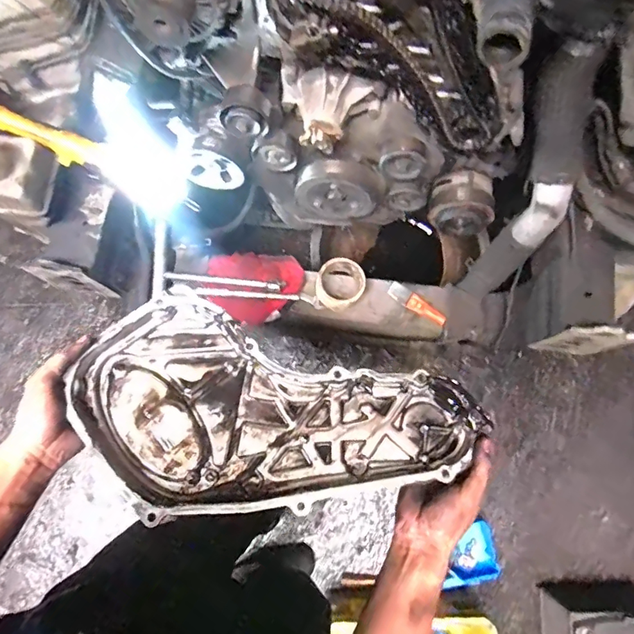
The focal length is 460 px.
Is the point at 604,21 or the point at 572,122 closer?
the point at 604,21

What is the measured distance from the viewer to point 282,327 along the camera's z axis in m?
0.92

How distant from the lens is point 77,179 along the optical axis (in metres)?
0.80

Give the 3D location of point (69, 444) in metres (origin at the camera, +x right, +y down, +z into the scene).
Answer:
(-0.265, 0.136, 0.487)

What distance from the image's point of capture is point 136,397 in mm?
520

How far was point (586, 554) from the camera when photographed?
4.412 feet

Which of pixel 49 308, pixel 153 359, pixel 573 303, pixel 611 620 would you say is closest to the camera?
pixel 153 359

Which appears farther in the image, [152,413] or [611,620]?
[611,620]

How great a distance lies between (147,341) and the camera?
54.2cm

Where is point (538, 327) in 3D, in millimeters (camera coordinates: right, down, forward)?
(445, 21, 913)

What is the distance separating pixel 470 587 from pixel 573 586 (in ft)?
1.05

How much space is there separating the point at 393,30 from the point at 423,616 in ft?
2.16

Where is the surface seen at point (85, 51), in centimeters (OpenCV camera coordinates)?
(-44.0, -50.4, 86.4)

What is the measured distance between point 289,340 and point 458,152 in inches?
18.20

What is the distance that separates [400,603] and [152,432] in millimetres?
310

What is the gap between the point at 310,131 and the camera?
68.1 centimetres

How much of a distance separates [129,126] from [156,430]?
0.60 m

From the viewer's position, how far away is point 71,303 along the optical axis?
1.44m

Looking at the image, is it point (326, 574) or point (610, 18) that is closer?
point (610, 18)

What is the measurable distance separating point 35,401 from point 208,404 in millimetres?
173

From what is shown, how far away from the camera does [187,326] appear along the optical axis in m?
0.55

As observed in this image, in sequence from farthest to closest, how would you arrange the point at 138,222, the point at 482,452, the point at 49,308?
the point at 49,308
the point at 138,222
the point at 482,452

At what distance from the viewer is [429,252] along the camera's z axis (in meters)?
1.46
